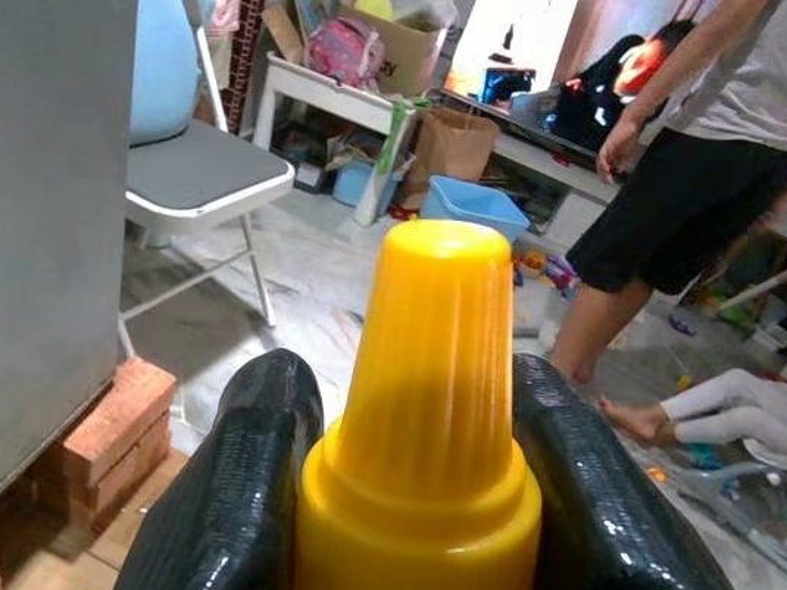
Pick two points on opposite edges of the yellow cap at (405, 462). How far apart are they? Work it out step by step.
Real size ≈ 2.6 cm
Endpoints: (307, 459), (530, 467)
Size in pixels = √((530 − 307)² + (467 − 459)²) = 223 px
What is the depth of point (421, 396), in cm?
6.2
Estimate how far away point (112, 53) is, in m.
0.563
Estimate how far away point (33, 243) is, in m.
0.565
